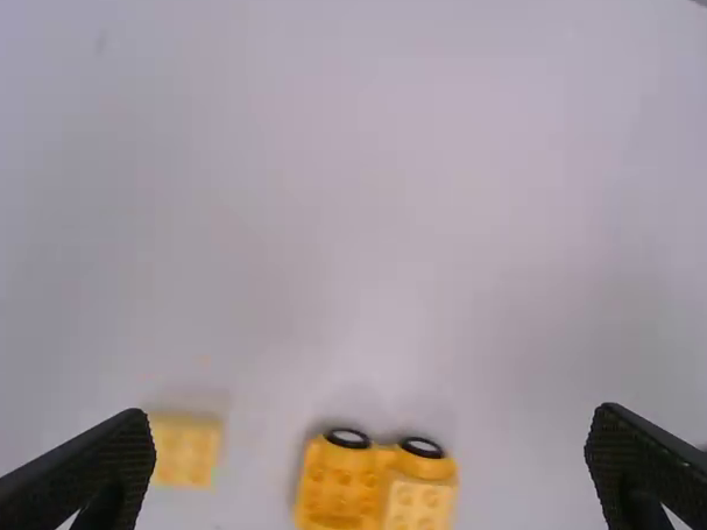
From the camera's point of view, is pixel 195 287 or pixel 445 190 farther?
pixel 445 190

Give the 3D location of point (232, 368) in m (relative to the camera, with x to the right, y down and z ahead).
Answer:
(-0.074, 0.063, 0.280)

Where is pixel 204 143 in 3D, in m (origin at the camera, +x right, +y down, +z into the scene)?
(-0.092, -0.075, 0.283)

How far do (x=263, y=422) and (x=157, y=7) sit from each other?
0.865ft

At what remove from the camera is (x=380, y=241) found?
298 millimetres

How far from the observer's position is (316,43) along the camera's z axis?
0.975 ft

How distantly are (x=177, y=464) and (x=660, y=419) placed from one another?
0.335 meters

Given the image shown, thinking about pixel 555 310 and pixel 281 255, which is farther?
pixel 555 310

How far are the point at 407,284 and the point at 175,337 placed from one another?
147mm

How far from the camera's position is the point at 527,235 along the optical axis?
315 mm

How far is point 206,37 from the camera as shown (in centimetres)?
28.6

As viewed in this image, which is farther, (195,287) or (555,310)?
(555,310)

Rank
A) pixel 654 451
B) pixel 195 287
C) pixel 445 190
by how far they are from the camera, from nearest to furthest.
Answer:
pixel 654 451 → pixel 195 287 → pixel 445 190

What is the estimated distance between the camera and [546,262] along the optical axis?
317mm

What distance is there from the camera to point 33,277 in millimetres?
264

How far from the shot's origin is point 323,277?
291 mm

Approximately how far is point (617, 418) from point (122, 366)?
0.869 ft

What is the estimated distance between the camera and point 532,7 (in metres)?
0.325

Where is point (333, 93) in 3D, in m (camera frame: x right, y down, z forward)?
(-0.013, -0.112, 0.298)

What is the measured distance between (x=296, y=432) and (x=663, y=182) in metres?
0.324

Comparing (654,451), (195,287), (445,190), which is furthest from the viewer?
(445,190)

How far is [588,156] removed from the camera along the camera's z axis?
32.7cm

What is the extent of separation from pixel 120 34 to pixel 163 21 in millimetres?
26
